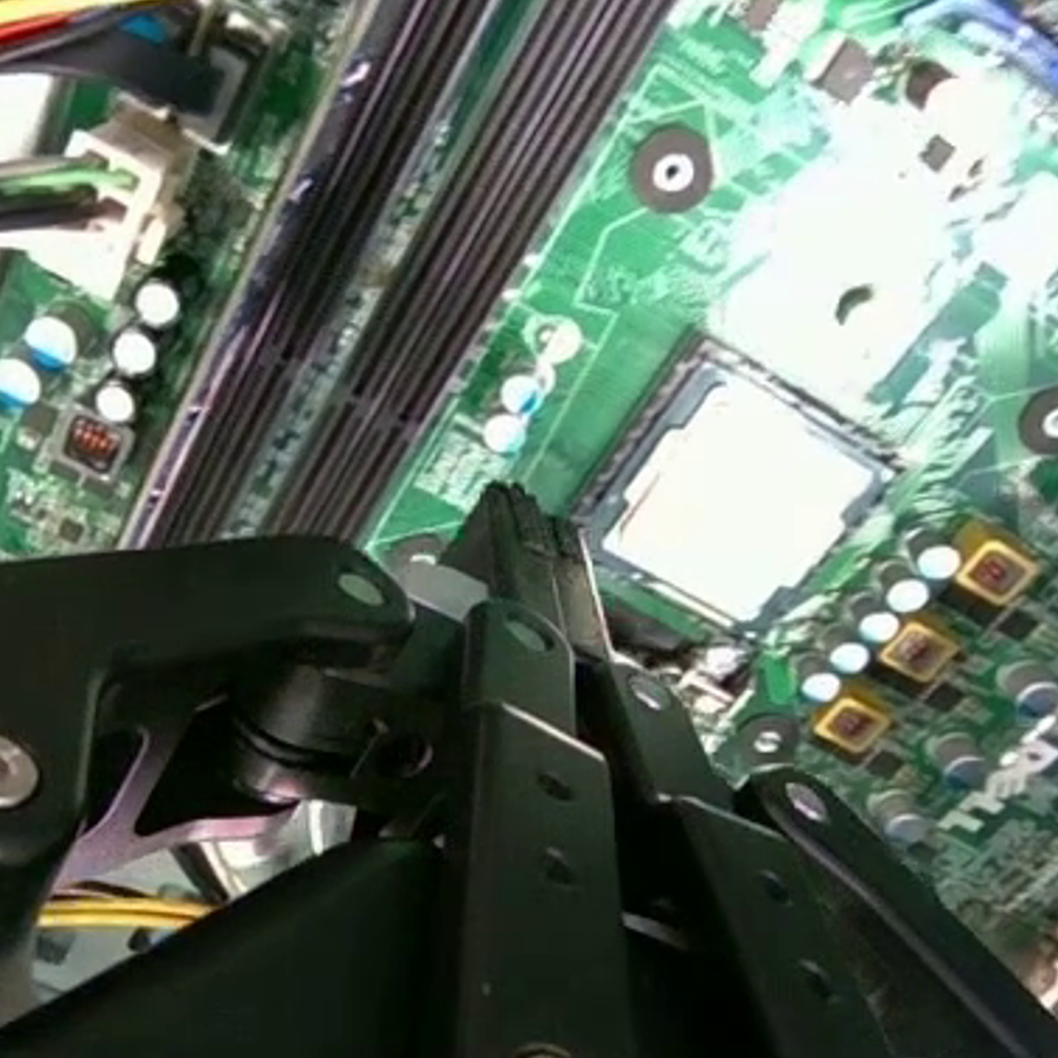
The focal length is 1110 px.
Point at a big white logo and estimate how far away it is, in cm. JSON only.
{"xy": [1036, 753], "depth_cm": 21.2}
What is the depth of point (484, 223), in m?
0.162
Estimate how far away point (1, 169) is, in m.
0.131
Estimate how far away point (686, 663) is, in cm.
20.1
